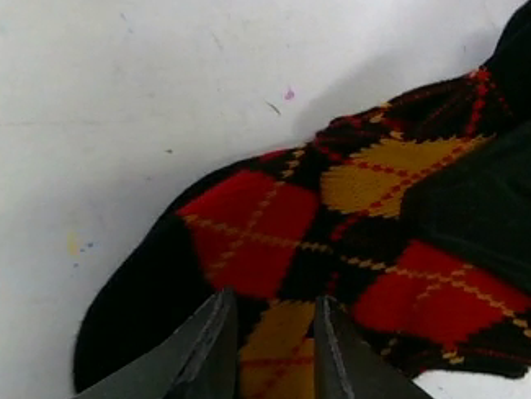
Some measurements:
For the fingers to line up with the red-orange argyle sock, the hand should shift 0.2 cm right.
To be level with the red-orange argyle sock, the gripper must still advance 2.4 cm.
